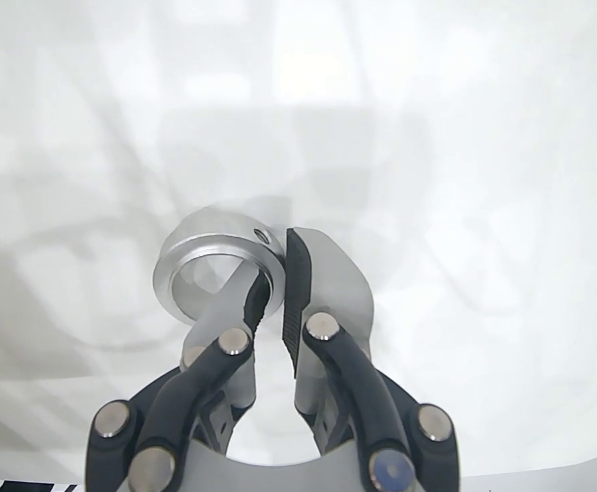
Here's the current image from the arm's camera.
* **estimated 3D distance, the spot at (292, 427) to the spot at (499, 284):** 16.2 cm
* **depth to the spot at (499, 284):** 14.5 cm
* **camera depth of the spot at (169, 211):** 12.2 cm
